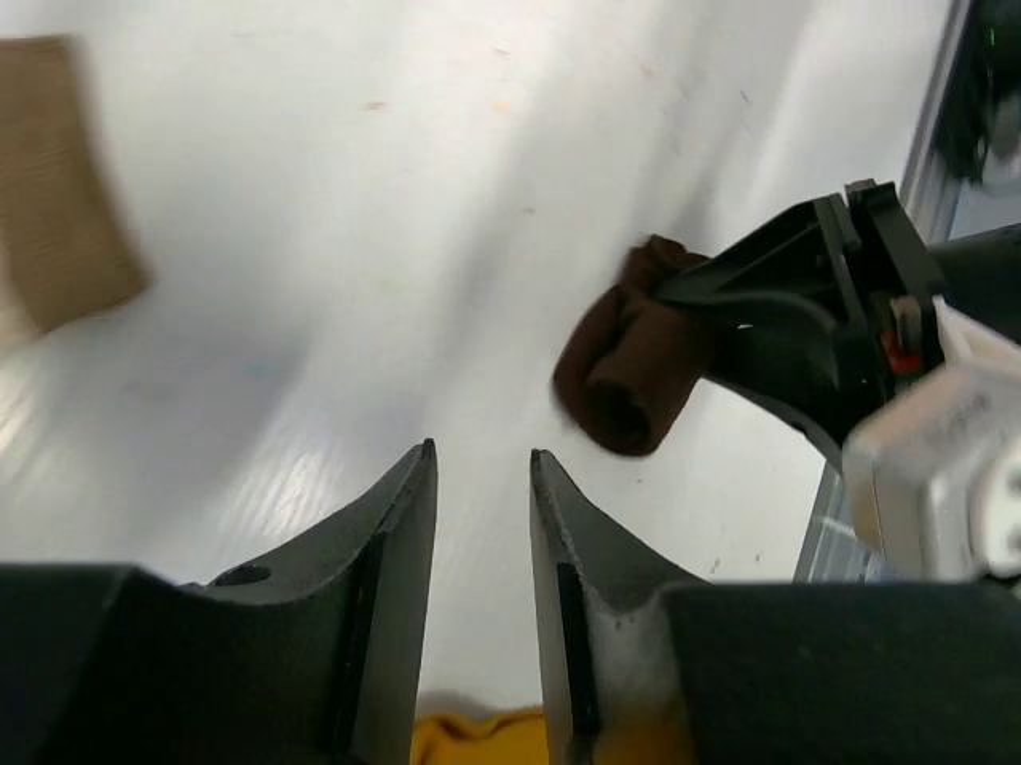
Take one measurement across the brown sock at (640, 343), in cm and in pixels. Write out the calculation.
Real size: about 5.7 cm
Edge pixels: (589, 310), (696, 379)
Apparent size = sqrt((696 - 589)^2 + (379 - 310)^2) = 127 px
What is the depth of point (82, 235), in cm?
16.4
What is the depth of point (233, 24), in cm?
19.6
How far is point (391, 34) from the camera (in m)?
0.226
